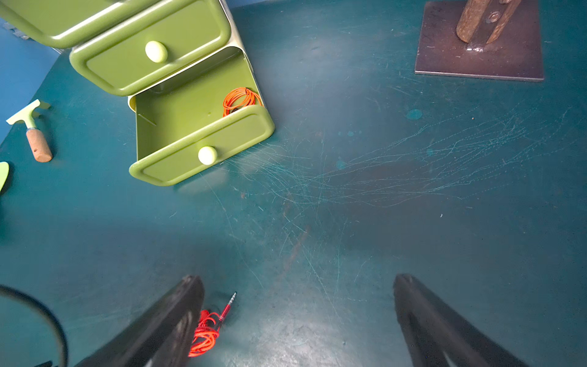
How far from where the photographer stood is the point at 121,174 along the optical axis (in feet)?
1.20

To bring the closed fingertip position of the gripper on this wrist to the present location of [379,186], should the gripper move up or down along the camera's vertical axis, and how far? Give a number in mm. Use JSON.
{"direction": "up", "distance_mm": 37}

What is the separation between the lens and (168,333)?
0.07 metres

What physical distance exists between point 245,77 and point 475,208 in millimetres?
381

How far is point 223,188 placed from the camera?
308 millimetres

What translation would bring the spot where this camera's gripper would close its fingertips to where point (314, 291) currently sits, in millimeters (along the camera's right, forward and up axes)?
(24, 137, -72)

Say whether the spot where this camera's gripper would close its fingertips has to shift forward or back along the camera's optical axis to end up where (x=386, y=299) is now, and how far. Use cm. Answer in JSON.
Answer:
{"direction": "forward", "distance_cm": 12.0}

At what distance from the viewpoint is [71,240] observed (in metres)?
0.33

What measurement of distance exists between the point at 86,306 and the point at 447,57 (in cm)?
61.3

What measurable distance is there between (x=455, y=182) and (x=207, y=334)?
0.33 meters

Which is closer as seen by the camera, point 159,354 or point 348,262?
point 159,354

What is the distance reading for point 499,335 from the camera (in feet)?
0.62

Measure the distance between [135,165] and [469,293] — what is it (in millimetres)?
400

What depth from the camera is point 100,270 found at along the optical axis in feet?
0.99

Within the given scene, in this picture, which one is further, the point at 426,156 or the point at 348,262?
the point at 426,156

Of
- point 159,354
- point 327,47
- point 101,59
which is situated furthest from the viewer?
point 327,47

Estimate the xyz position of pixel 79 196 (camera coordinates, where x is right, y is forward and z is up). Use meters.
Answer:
(-0.381, 0.367, -0.037)

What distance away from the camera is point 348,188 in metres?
0.27

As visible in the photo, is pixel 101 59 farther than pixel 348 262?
Yes

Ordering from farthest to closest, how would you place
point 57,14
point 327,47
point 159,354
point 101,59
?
1. point 327,47
2. point 101,59
3. point 57,14
4. point 159,354

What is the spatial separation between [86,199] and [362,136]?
18.74 inches

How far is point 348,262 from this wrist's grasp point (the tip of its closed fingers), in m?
0.16

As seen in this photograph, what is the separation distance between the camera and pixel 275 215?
0.28 meters

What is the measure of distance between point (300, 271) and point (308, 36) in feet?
1.25

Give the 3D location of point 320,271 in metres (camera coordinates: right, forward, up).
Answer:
(0.033, 0.238, -0.104)

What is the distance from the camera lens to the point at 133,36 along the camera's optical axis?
25.2 cm

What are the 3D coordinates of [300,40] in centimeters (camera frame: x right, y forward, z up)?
(1.6, 39.2, 23.9)
